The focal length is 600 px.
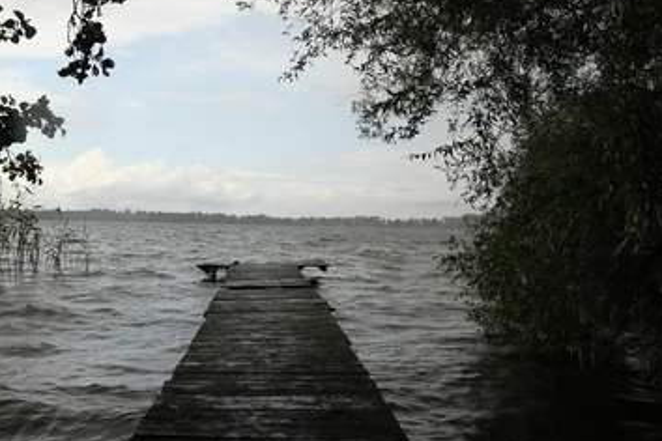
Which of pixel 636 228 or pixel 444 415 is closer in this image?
pixel 636 228

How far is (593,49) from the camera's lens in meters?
7.15

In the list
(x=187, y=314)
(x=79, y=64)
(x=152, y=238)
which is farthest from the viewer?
(x=152, y=238)

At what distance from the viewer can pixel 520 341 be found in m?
9.44

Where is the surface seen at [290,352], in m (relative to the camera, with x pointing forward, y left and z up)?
(7.48, 0.51, -1.65)

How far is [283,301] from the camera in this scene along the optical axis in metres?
12.0

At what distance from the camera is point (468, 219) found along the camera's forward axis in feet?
29.8

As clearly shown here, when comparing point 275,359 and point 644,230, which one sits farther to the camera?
point 275,359

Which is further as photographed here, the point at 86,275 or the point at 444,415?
the point at 86,275

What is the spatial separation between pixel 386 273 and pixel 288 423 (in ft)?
78.5

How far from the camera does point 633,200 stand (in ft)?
16.8

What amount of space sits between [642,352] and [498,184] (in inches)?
103

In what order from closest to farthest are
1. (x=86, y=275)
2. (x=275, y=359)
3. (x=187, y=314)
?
(x=275, y=359) < (x=187, y=314) < (x=86, y=275)

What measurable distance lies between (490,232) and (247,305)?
4945 mm

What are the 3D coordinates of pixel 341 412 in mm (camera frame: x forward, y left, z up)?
(5161, -77, -1638)

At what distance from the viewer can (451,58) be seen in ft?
25.5

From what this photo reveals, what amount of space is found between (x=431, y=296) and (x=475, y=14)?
583 inches

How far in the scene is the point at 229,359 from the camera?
22.9ft

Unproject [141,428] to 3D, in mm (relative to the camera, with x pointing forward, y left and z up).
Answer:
(4447, 1444, -1586)

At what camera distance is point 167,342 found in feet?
37.5

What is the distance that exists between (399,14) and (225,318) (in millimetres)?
5578

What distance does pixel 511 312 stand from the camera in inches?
325

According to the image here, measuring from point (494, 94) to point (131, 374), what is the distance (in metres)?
6.55
